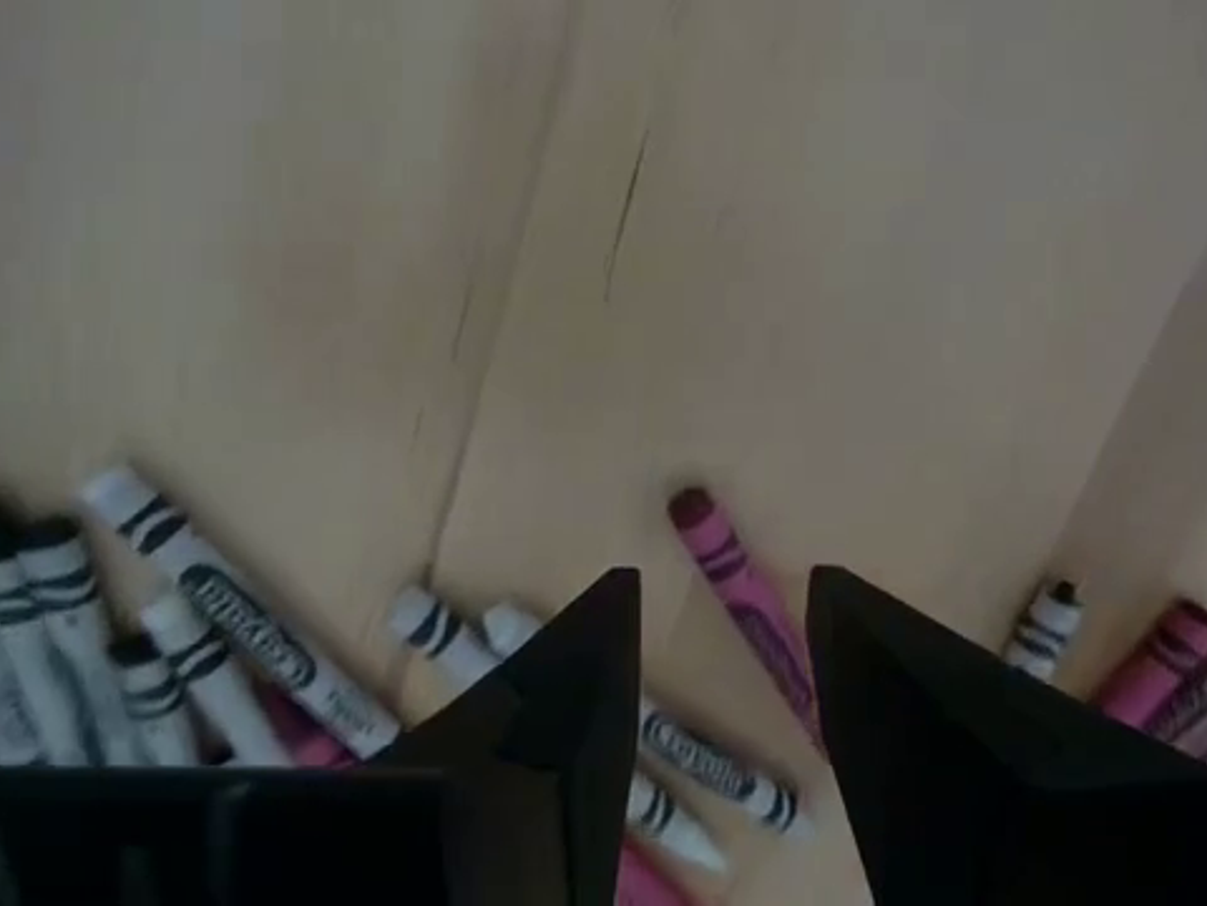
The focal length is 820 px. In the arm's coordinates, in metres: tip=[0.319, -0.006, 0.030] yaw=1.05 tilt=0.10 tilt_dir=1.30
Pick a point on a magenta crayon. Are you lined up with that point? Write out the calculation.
Magenta crayon: pixel (753, 600)
Going straight down, the gripper lands at: (693, 492)
Gap right in the picture ≈ 0.011 m
Gap up in the picture ≈ -0.021 m
Picture right, in the arm's axes = (cos(yaw), sin(yaw)) = (cos(1.05), sin(1.05)) = (0.498, 0.867)
Picture up, in the arm's axes = (-sin(yaw), cos(yaw)) = (-0.867, 0.498)
Move = gap right · picture right + gap up · picture up = 0.011 · (0.498, 0.867) + (-0.021) · (-0.867, 0.498) = (0.024, -0.001) m
New position = tip + move = (0.319, -0.006) + (0.024, -0.001) = (0.343, -0.007) m
Length of the move = √(0.024² + (-0.001)²) = 0.024 m
Lined up (within 0.02 m)? 0.024 ≥ 0.02, so no
